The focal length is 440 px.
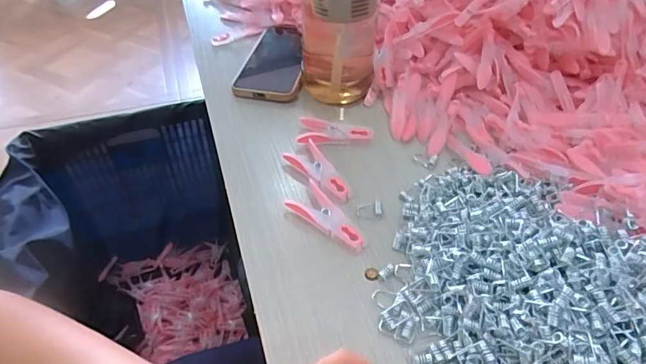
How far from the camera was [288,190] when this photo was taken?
16.55 inches

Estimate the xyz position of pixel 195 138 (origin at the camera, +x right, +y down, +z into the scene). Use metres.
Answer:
(-0.326, -0.111, 1.120)

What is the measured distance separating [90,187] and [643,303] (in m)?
1.224

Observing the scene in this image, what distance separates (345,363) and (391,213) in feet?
0.495

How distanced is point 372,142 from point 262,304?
203 mm

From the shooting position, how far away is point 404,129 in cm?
46.0

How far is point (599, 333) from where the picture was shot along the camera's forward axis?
0.277 m

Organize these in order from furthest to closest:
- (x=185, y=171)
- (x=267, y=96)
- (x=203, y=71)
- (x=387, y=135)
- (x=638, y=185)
(x=185, y=171) > (x=203, y=71) > (x=267, y=96) > (x=387, y=135) > (x=638, y=185)

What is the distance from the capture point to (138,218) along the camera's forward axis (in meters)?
1.237

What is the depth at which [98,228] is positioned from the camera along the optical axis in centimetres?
123.0

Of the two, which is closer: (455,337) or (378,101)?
(455,337)

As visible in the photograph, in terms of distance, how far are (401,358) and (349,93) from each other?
0.994 ft

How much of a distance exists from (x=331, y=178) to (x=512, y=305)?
0.186 metres

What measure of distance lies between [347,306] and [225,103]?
304mm

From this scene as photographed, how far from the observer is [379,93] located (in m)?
0.504

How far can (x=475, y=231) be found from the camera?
347 millimetres

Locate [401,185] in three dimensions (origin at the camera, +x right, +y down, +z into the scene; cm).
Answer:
(7.4, 0.3, 41.3)

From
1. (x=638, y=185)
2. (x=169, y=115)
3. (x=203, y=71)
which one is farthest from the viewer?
(x=169, y=115)

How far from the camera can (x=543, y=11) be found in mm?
474

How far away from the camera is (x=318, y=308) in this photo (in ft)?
1.087

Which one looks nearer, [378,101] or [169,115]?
[378,101]

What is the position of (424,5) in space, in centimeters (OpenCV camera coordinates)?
(11.7, -20.3, 50.3)

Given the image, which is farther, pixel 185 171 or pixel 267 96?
pixel 185 171
